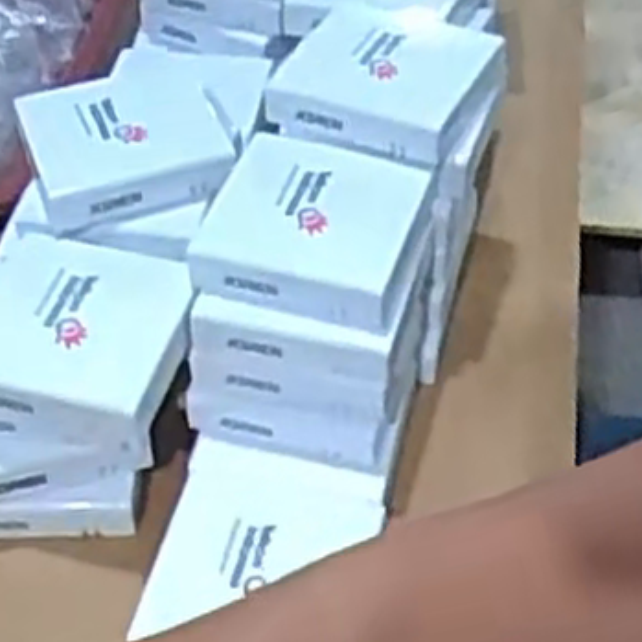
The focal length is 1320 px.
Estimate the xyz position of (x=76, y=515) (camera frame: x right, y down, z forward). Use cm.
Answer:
(-10.3, 8.2, 56.2)

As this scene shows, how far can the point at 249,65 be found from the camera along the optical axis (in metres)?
0.688

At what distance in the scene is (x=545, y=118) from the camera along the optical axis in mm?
789

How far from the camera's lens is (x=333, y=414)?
1.817 ft

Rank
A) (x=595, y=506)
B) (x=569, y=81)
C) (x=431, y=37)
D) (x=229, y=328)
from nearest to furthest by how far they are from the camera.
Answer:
(x=595, y=506), (x=229, y=328), (x=431, y=37), (x=569, y=81)

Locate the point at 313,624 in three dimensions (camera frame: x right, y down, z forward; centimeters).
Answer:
(-0.2, 7.9, 35.0)

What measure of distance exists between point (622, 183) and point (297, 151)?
1156 millimetres

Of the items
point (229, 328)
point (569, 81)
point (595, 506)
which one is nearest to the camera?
point (595, 506)

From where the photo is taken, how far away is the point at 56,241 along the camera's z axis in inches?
22.32

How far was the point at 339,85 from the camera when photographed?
581 mm

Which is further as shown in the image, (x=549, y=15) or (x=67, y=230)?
(x=549, y=15)

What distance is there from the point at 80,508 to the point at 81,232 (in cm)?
11.8

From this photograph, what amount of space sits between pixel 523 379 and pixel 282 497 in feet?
0.490

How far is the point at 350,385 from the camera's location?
54.3cm

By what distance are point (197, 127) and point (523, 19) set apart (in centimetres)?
30.1

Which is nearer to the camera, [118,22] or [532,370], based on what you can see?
[532,370]

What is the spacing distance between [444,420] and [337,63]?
175 mm

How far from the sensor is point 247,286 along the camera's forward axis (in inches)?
21.25

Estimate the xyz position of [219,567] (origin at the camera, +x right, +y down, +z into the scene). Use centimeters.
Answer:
(-4.0, 9.8, 53.3)

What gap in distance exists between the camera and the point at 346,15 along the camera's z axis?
63.3 cm

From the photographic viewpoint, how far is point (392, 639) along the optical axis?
13.73 inches

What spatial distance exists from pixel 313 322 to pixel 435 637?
7.92 inches
